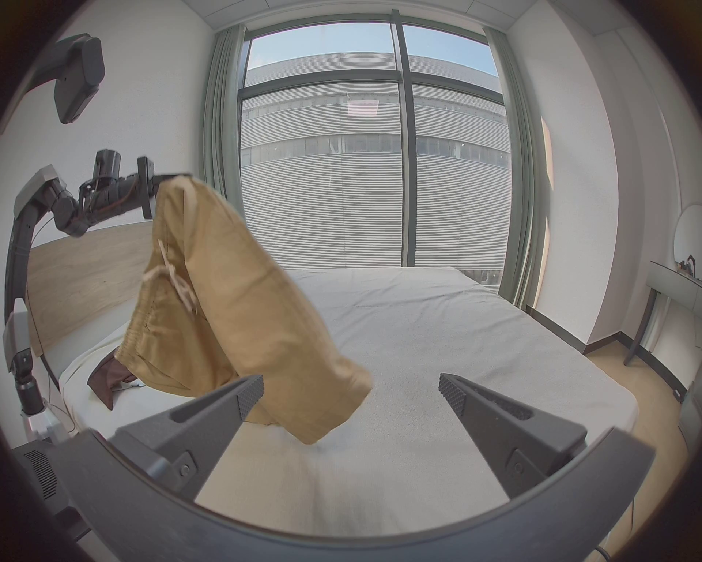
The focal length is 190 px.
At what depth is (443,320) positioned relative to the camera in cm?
67.7

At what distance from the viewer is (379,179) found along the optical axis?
4.611ft

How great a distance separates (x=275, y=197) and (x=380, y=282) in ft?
3.630

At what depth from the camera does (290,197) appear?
1435 millimetres

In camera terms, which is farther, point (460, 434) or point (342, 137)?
point (342, 137)

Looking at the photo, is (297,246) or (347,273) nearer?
(347,273)

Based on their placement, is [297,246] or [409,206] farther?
[297,246]

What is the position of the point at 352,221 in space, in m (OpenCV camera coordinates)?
(0.015, -0.488, 1.502)

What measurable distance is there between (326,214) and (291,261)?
491mm

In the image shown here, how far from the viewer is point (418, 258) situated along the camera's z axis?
4.817ft

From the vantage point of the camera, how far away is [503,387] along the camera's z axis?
0.339 metres

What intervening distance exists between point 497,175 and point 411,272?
1.191 meters

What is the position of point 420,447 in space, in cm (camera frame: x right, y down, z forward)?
(12.3, 29.0, 25.3)

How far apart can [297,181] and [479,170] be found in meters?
1.514

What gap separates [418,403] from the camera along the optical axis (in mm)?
347

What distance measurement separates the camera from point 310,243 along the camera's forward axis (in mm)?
1542

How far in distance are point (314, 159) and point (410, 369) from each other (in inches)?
62.00

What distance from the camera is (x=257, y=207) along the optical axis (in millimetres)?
1442

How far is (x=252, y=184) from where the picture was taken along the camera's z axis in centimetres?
138.6

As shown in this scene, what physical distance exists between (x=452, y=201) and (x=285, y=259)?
1472 mm

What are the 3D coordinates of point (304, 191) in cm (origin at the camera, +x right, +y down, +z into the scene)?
(-37.1, -72.6, 142.7)
